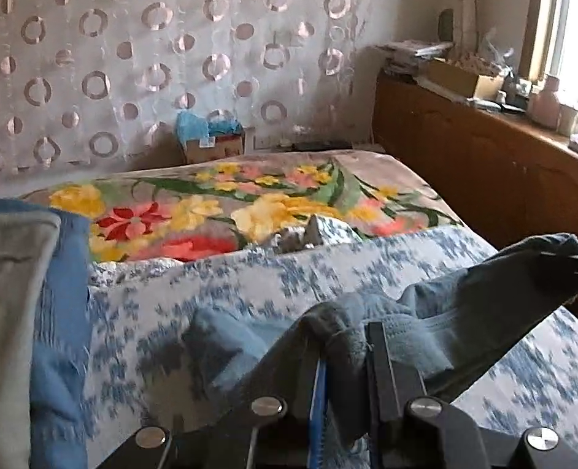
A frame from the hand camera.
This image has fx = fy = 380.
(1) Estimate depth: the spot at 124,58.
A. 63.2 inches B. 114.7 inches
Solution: A
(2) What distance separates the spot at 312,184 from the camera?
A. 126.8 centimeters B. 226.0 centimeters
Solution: A
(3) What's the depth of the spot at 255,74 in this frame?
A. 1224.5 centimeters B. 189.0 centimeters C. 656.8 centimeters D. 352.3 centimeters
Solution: B
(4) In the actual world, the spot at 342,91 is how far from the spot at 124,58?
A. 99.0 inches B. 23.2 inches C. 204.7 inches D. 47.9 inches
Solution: D
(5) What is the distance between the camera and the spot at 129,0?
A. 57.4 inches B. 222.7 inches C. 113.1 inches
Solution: A
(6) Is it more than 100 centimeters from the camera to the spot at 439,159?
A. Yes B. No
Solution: A
